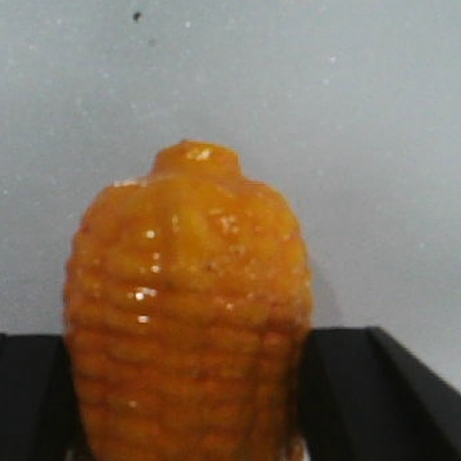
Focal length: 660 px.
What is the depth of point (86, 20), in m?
0.154
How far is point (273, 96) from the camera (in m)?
0.151
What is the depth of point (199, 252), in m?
0.102
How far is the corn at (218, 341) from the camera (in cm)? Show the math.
Physical span ~ 3.9 cm
Edges: (66, 341), (301, 341)
Apparent span = 301 - 66 = 235 px
Distance = focal length * physical span / apparent span = 660 * 3.9 / 235 = 11.0 cm
